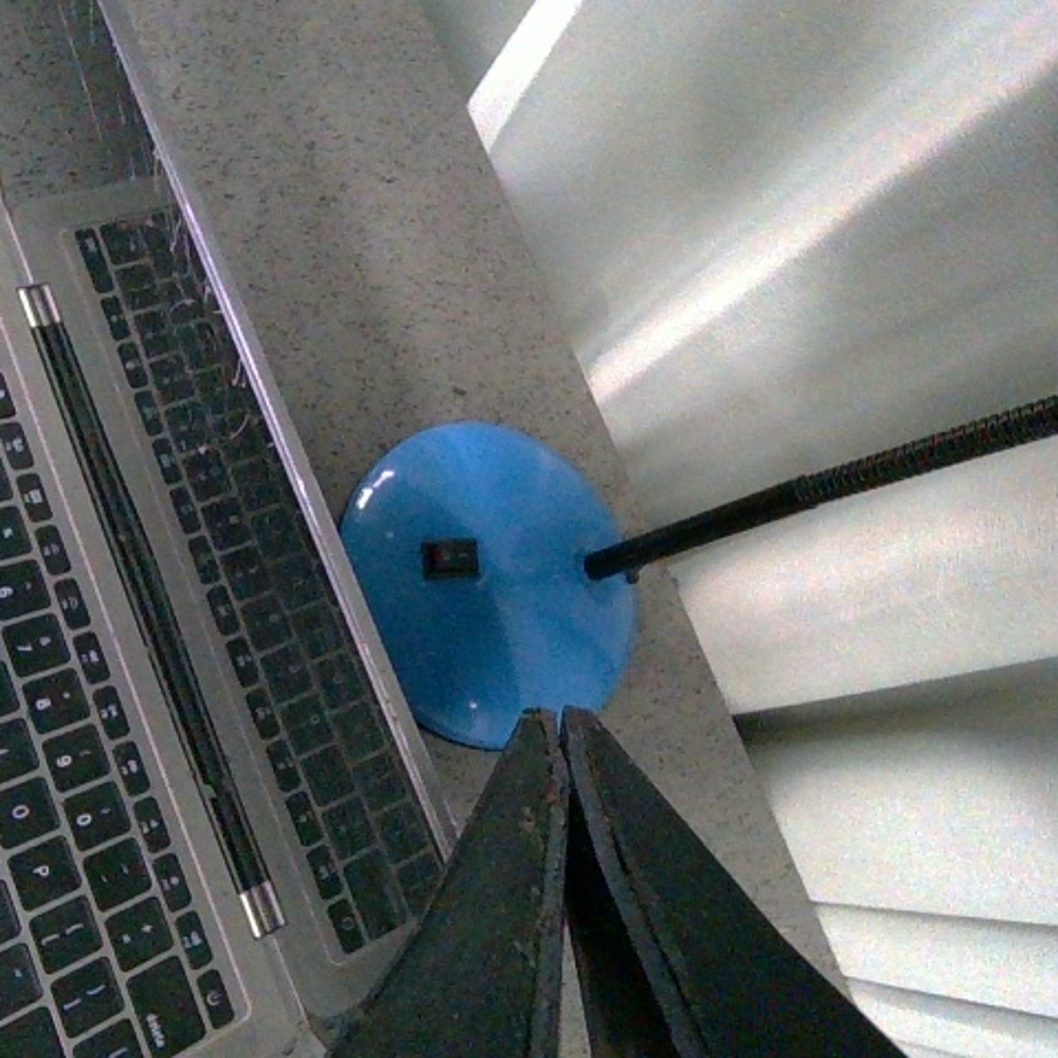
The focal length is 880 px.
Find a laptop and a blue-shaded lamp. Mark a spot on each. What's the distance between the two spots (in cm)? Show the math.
Laptop: pixel (95, 781), depth ≈ 27.2 cm
Blue-shaded lamp: pixel (472, 527), depth ≈ 35.0 cm
Difference in the image plane ≈ 14.3 cm
Depth difference = 35.0 − 27.2 = 7.8 cm
Distance = √(difference in the image plane² + depth difference²) = √(14.3² + 7.8²) = 16.3 cm
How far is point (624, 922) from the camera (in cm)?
7.3
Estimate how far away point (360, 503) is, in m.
0.35
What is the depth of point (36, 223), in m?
0.32
